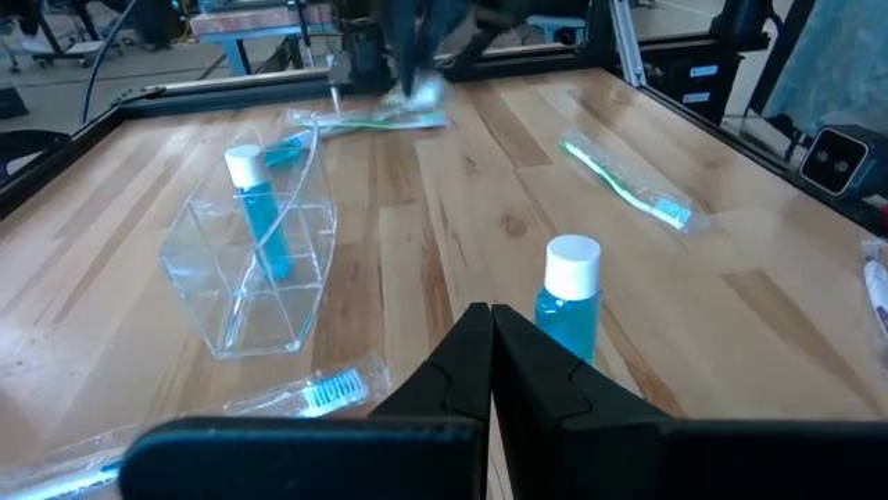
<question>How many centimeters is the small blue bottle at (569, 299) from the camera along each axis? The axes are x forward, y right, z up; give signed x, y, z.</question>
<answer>20.3, 5.5, -2.0</answer>
